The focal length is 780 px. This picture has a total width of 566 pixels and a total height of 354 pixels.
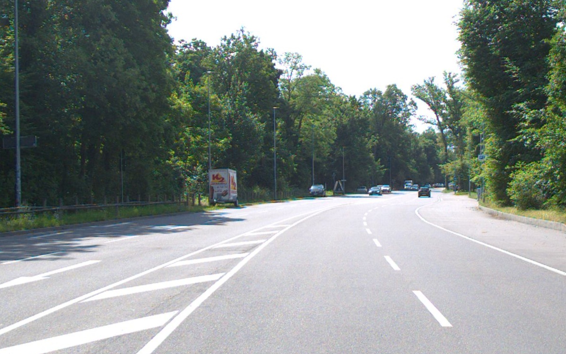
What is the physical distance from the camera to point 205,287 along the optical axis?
11.9 meters

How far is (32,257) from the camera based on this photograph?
16936mm

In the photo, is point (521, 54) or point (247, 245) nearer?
point (247, 245)

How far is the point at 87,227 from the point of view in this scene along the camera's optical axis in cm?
2947

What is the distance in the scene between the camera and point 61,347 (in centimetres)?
752

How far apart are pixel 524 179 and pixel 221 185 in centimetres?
2053

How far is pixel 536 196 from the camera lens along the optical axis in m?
42.0

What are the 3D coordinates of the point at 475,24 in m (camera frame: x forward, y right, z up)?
(51.39, 12.94, 9.76)

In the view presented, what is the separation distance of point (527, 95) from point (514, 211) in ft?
31.7

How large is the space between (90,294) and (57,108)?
109ft

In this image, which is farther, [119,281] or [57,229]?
[57,229]

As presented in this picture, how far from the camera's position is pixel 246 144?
77.8 m

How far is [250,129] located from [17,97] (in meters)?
43.4

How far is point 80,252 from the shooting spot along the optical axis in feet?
59.0

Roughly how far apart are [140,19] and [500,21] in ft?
79.1

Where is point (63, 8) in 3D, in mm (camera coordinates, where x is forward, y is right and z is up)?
(38958, -10676, 7827)

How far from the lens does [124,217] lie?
33720mm

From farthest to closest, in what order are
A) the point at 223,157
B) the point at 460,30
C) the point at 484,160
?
1. the point at 223,157
2. the point at 484,160
3. the point at 460,30

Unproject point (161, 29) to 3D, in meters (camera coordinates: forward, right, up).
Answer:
(44.13, -6.76, 7.84)

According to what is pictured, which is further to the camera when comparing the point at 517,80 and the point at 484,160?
the point at 484,160

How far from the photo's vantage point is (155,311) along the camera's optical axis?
969 cm

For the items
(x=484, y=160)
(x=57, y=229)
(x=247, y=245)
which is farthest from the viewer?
(x=484, y=160)

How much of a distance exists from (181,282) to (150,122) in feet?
104
